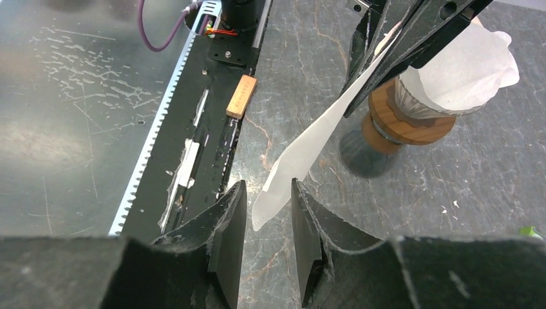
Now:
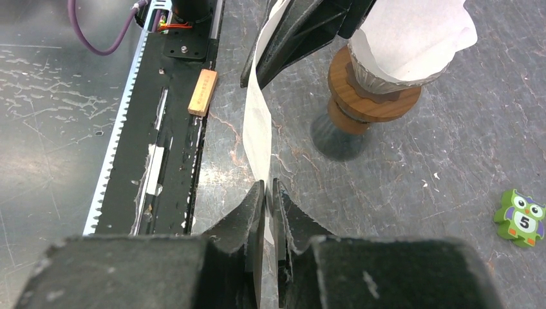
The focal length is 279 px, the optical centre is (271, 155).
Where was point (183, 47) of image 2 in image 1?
[227, 53]
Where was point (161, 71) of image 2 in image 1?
[205, 72]
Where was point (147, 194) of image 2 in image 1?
[179, 185]
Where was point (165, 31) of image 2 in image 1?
[212, 36]
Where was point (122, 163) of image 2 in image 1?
[159, 153]
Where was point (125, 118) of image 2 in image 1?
[166, 112]
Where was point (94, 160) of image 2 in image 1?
[133, 147]
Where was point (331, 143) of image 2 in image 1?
[358, 159]
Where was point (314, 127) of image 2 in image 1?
[343, 143]
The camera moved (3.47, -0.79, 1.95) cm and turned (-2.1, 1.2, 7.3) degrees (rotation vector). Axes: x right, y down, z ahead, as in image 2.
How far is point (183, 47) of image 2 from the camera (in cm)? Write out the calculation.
Same point in image 1: (227, 53)
Lens distortion: small
Without the rotation = (227, 53) rotated by (2.1, -1.2, -7.3) degrees = (207, 48)
Shift in x = 207 − 183 = 24 px
Pixels from centre = 207 − 271 = -64 px
Depth = (focal length × move right − pixels from centre × move ahead) / shift = (279 × 3.47 − (-64) × 1.95) / 24 = (968.13 − (-124.8)) / 24 = 1092.93 / 24 = 45.5 cm
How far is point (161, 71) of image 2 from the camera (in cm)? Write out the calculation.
Same point in image 1: (205, 72)
Lens distortion: small
Without the rotation = (205, 72) rotated by (2.1, -1.2, -7.3) degrees = (187, 70)
Shift in x = 187 − 161 = 26 px
Pixels from centre = 187 − 271 = -84 px
Depth = (focal length × move right − pixels from centre × move ahead) / shift = (279 × 3.47 − (-84) × 1.95) / 26 = (968.13 − (-163.8)) / 26 = 1131.93 / 26 = 43.5 cm
